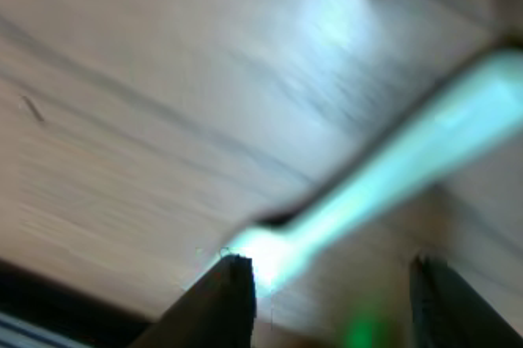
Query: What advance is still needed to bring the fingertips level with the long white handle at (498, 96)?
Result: 2.3 inches more.
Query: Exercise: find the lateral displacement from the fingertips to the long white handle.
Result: About 2.0 inches right, I think.
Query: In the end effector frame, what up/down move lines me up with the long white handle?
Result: You need 0.4 inches up.
